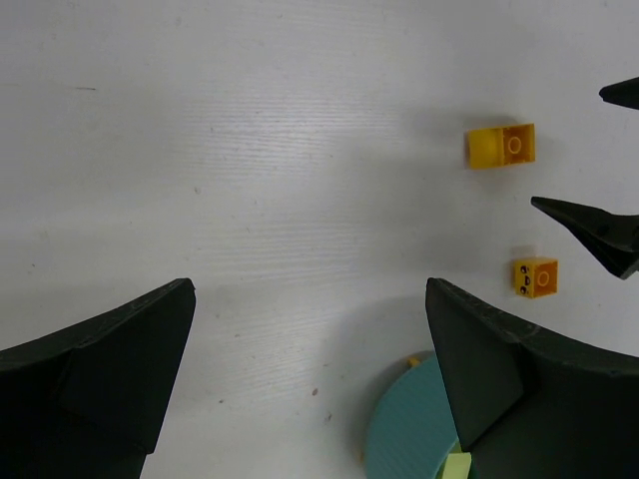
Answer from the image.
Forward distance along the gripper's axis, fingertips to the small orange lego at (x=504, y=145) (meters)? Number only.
0.180
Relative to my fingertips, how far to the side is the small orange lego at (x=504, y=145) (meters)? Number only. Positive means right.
+0.155
